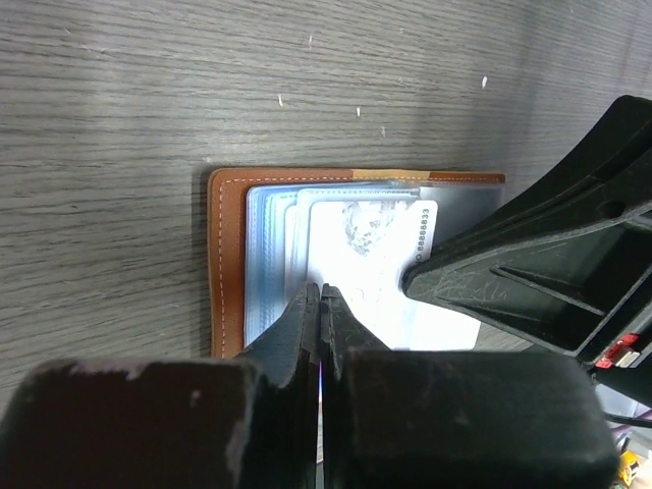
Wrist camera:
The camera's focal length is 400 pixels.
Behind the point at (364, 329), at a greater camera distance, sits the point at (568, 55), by 134mm.
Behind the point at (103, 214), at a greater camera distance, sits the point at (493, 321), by 59mm.
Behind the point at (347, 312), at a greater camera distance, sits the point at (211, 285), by 21mm.
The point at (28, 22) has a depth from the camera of 92mm.
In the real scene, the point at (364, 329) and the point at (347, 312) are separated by 15mm, point to point.
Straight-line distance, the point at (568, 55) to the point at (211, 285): 241mm.
